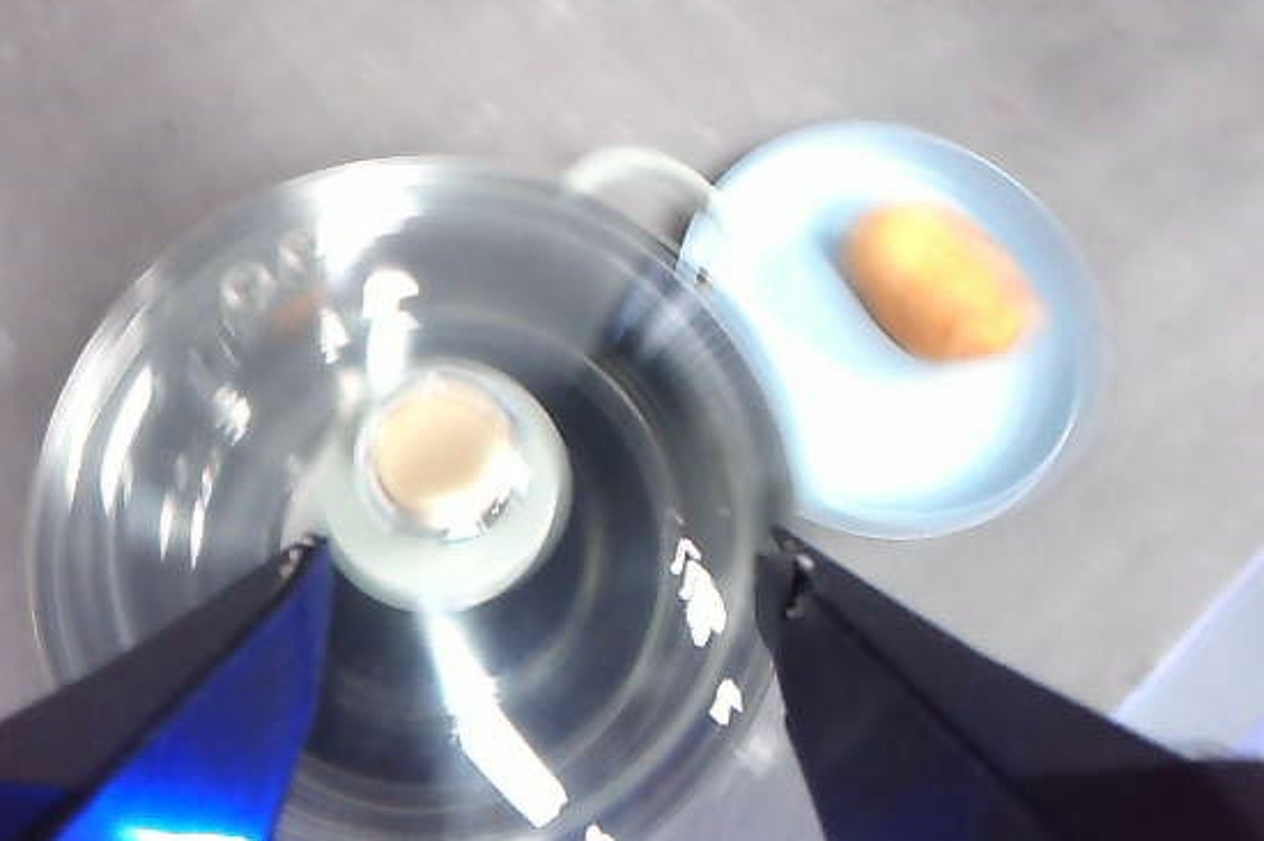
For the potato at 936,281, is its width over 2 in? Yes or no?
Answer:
Yes.
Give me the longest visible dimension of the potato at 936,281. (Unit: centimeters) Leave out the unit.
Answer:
8.9
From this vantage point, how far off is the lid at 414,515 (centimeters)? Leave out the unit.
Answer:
28.0
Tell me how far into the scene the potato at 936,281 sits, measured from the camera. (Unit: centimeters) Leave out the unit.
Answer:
46.9
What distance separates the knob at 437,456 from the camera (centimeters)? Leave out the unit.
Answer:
28.1
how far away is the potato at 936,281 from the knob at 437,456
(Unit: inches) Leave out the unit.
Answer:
11.2
